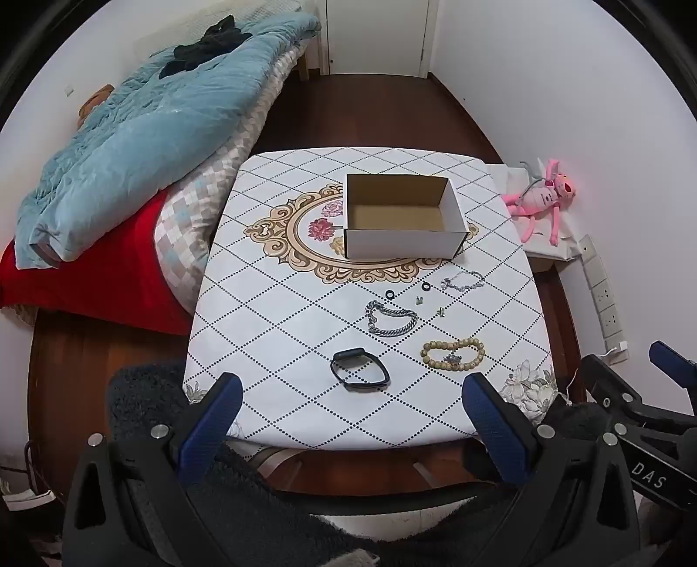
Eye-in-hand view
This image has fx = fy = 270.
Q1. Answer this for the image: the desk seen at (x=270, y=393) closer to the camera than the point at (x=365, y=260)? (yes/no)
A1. yes

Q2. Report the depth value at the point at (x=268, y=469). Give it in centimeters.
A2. It's 34.8 cm away.

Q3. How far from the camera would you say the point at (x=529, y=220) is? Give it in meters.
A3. The point at (x=529, y=220) sits about 0.792 m away.

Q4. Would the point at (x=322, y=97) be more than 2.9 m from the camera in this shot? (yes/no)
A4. no

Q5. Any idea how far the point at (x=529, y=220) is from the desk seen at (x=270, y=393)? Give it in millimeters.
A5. About 982 mm.

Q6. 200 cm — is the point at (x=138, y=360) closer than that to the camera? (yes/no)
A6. yes

